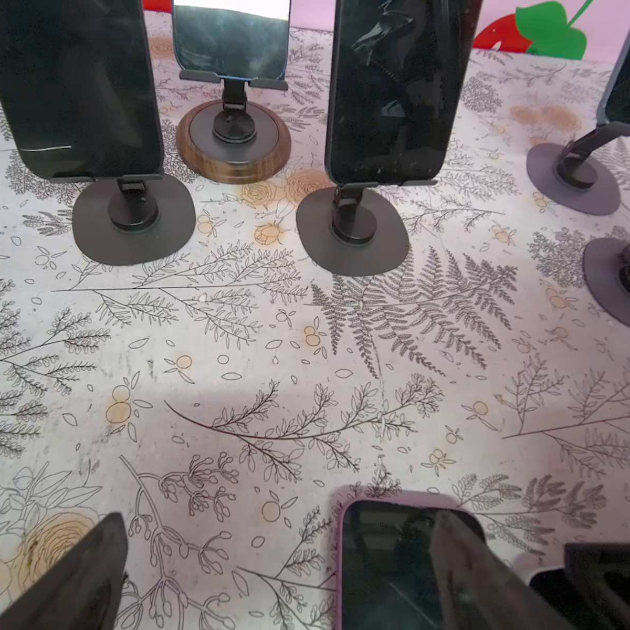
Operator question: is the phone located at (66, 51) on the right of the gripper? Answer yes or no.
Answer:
No.
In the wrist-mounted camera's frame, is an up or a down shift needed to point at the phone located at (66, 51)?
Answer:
Up.
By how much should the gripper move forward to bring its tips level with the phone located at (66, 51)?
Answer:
13.9 centimeters.
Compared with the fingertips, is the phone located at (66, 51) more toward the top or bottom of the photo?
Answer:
Top.
